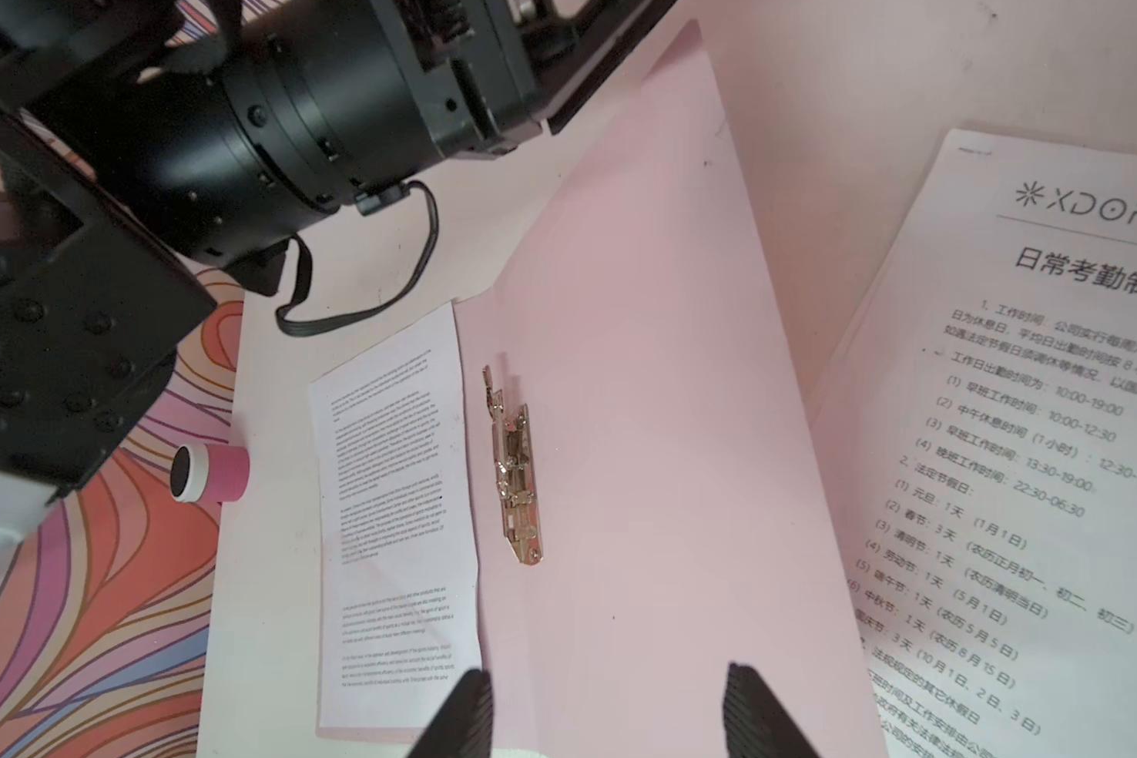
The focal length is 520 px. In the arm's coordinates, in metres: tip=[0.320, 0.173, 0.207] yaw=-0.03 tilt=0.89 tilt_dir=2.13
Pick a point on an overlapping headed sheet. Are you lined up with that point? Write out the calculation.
Overlapping headed sheet: pixel (1130, 501)
Going straight down, the gripper lands at: (824, 593)
Error right in the picture ≈ 0.113 m
Error up in the picture ≈ 0.037 m
Picture right, in the arm's axes = (cos(yaw), sin(yaw)) = (cos(-0.03), sin(-0.03)) = (1.000, -0.030)
Picture up, in the arm's axes = (-sin(yaw), cos(yaw)) = (0.030, 1.000)
Move = error right * picture right + error up * picture up = 0.113 * (1.000, -0.030) + 0.037 * (0.030, 1.000) = (0.114, 0.034) m
Goal = tip + move = (0.320, 0.173) + (0.114, 0.034) = (0.434, 0.207) m
Length of the move = sqrt(0.114^2 + 0.034^2) = 0.119 m
Lined up (within 0.02 m)? 0.119 >= 0.02, so no
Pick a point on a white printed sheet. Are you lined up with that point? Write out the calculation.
White printed sheet: pixel (1089, 436)
Going straight down, the gripper lands at: (824, 593)
Error right in the picture ≈ 0.105 m
Error up in the picture ≈ 0.061 m
Picture right, in the arm's axes = (cos(yaw), sin(yaw)) = (cos(-0.03), sin(-0.03)) = (1.000, -0.030)
Picture up, in the arm's axes = (-sin(yaw), cos(yaw)) = (0.030, 1.000)
Move = error right * picture right + error up * picture up = 0.105 * (1.000, -0.030) + 0.061 * (0.030, 1.000) = (0.107, 0.058) m
Goal = tip + move = (0.320, 0.173) + (0.107, 0.058) = (0.427, 0.231) m
Length of the move = sqrt(0.107^2 + 0.058^2) = 0.122 m
Lined up (within 0.02 m)? 0.122 >= 0.02, so no
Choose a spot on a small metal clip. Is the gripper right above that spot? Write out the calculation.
Small metal clip: pixel (518, 484)
Going straight down, the gripper lands at: (824, 593)
Error right in the picture ≈ -0.199 m
Error up in the picture ≈ 0.060 m
Picture right, in the arm's axes = (cos(yaw), sin(yaw)) = (cos(-0.03), sin(-0.03)) = (1.000, -0.030)
Picture up, in the arm's axes = (-sin(yaw), cos(yaw)) = (0.030, 1.000)
Move = error right * picture right + error up * picture up = -0.199 * (1.000, -0.030) + 0.060 * (0.030, 1.000) = (-0.197, 0.066) m
Goal = tip + move = (0.320, 0.173) + (-0.197, 0.066) = (0.123, 0.239) m
Length of the move = sqrt((-0.197)^2 + 0.066^2) = 0.208 m
Lined up (within 0.02 m)? 0.208 >= 0.02, so no
